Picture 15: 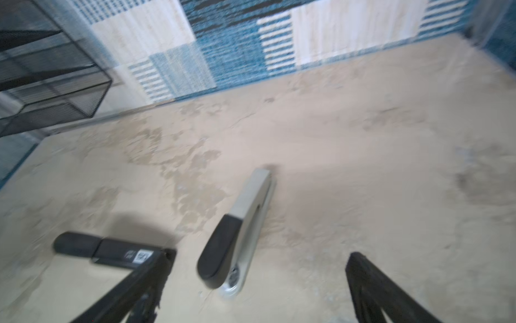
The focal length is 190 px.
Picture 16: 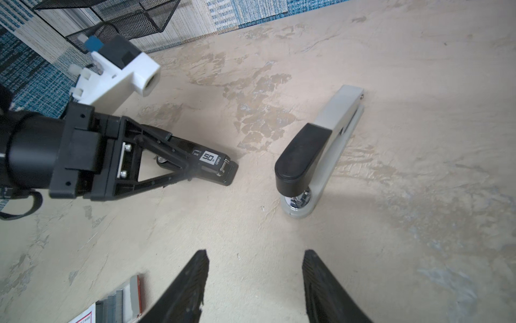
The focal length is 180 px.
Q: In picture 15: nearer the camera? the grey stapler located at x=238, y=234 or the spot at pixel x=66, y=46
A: grey stapler located at x=238, y=234
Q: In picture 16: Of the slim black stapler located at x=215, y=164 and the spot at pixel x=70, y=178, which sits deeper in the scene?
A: slim black stapler located at x=215, y=164
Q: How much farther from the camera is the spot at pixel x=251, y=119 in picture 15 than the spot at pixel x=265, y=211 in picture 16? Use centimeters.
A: 17
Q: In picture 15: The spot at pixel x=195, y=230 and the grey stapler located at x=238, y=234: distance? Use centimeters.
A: 11
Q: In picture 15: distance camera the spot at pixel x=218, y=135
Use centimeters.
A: 38
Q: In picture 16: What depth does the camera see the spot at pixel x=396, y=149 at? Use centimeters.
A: 19
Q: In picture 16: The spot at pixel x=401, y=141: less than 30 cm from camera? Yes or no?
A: Yes.
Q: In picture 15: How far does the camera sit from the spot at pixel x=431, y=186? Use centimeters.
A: 23
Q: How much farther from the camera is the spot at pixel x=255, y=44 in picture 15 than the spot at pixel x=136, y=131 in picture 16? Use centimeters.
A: 26
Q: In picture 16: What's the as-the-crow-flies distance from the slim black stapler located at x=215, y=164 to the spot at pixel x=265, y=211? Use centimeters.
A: 8
